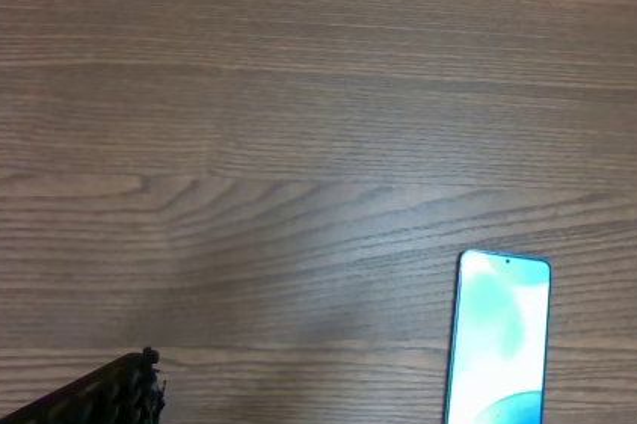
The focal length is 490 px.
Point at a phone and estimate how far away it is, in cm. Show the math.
Pixel: (501, 319)
Opposite edges: (451, 356), (545, 363)
Apparent span = √((545 - 451)² + (363 - 356)²) = 94 px
True span ≈ 7.4 cm
Distance from the camera = focal length × true span / apparent span = 490 × 7.4 / 94 = 38.6 cm
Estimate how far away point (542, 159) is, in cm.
41.5
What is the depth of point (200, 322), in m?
0.35
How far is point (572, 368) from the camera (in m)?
0.39
